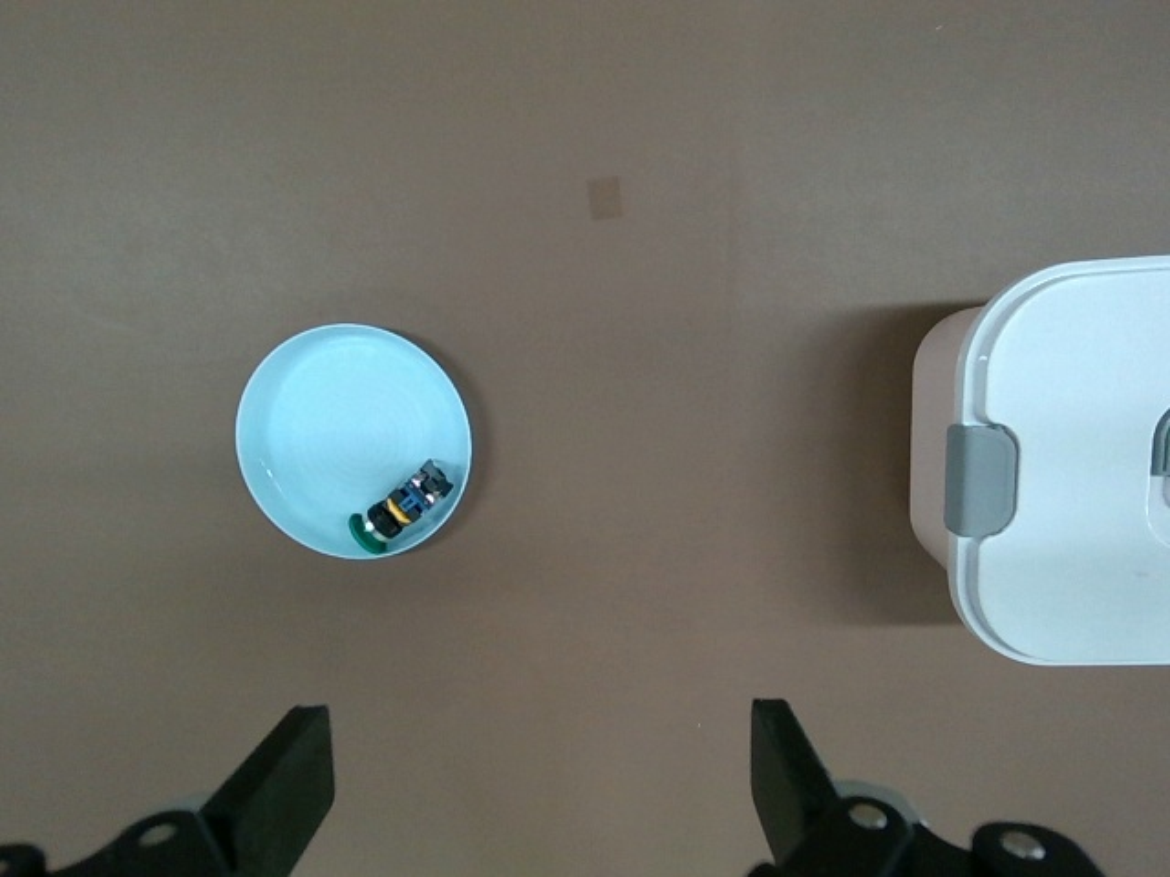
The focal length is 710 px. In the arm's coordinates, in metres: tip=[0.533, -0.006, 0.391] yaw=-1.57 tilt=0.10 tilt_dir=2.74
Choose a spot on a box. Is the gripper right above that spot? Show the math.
Box: at (1081, 494)
Spot straight below the gripper: (598, 434)
Offset right in the image ≈ 0.277 m
Offset up in the image ≈ -0.011 m
Image right, in the arm's axes = (cos(yaw), sin(yaw)) = (cos(-1.57), sin(-1.57)) = (0.001, -1.000)
Image up, in the arm's axes = (-sin(yaw), cos(yaw)) = (1.000, 0.001)
Move = offset right * image right + offset up * image up = 0.277 * (0.001, -1.000) + (-0.011) * (1.000, 0.001) = (-0.011, -0.277) m
New position = tip + move = (0.533, -0.006) + (-0.011, -0.277) = (0.522, -0.283) m
Length of the move = sqrt((-0.011)^2 + (-0.277)^2) = 0.277 m
Lined up (within 0.02 m)? 0.277 >= 0.02, so no
